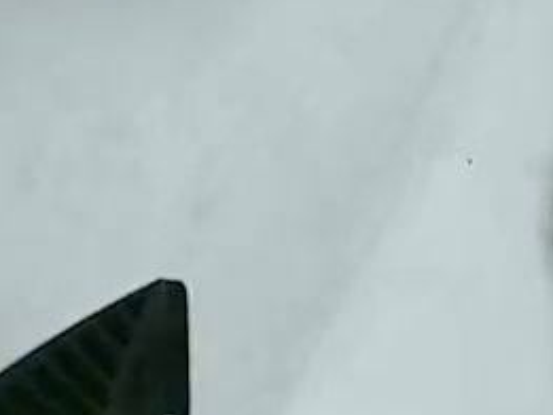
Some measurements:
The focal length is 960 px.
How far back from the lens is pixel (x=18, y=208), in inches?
roughly 8.0 inches
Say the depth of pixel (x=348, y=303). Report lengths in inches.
roughly 8.9 inches
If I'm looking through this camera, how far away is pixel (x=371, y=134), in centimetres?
roughly 22.0 centimetres
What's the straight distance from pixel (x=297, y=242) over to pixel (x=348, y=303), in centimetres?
roughly 2.0 centimetres
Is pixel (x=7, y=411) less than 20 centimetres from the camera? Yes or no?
yes
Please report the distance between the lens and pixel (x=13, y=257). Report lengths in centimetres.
roughly 20.5 centimetres
